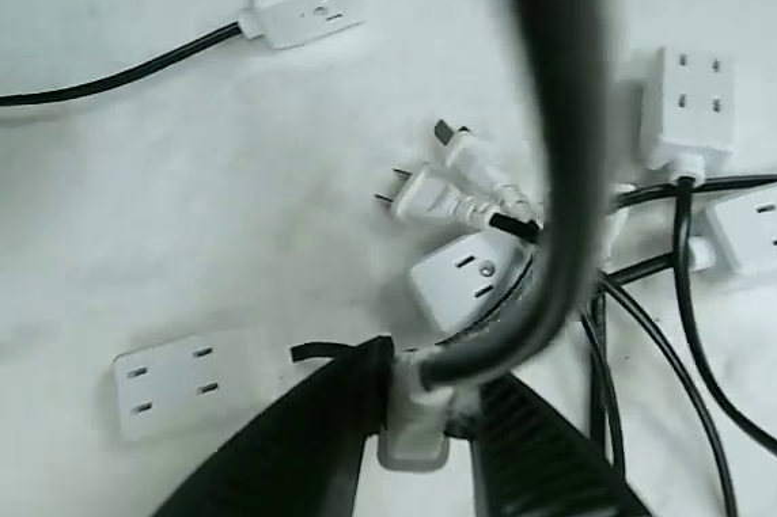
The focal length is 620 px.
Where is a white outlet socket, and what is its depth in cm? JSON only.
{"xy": [200, 379], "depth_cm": 21.9}
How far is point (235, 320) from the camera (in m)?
0.228
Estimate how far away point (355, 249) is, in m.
0.237
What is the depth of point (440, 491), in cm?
20.2
